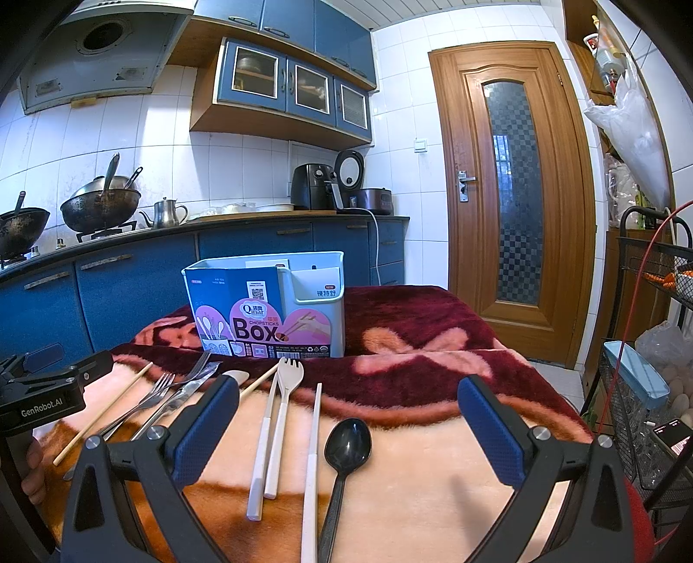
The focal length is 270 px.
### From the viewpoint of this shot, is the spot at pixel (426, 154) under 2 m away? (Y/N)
Y

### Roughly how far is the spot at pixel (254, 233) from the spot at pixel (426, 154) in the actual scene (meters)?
1.156 m

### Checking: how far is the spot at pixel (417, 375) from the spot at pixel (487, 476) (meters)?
0.129 m

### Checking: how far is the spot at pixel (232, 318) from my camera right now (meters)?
0.277 m

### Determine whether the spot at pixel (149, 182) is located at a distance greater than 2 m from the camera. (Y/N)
N

